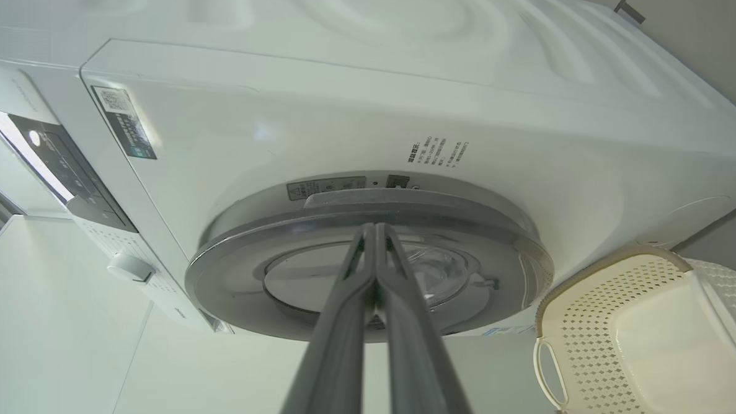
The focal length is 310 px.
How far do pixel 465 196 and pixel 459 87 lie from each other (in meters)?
0.09

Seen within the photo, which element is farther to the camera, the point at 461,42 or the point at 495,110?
the point at 461,42

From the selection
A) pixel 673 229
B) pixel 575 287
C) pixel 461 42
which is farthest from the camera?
pixel 575 287

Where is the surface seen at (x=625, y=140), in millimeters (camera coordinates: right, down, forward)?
(193, -50, 228)

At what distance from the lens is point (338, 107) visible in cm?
19.3

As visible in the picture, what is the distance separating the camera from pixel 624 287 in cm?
38.9

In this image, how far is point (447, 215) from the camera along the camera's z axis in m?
0.22

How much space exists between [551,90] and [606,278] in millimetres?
288

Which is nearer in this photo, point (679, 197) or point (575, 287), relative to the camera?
point (679, 197)

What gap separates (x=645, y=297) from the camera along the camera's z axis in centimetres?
40.0

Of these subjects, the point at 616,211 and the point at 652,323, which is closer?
the point at 616,211

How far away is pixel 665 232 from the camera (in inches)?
12.89

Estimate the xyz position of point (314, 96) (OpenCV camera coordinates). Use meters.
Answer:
(-0.033, -0.067, 0.189)

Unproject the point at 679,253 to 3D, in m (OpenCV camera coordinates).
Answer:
(0.383, 0.056, 0.359)

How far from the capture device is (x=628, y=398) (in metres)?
0.44

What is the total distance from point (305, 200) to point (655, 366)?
579 mm

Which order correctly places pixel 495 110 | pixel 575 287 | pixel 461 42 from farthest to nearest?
pixel 575 287 → pixel 461 42 → pixel 495 110

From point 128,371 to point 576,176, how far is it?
0.88 metres

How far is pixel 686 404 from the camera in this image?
374 millimetres

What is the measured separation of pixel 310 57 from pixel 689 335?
58.5 centimetres

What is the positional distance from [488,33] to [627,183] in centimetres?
18.2

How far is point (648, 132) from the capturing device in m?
0.24

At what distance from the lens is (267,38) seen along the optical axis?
0.21 meters
